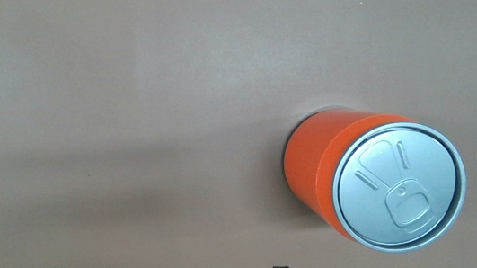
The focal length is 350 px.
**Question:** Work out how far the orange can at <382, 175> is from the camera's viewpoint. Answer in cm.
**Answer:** 43.7 centimeters

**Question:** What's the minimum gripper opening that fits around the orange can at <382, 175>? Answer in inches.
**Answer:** 6.6 inches

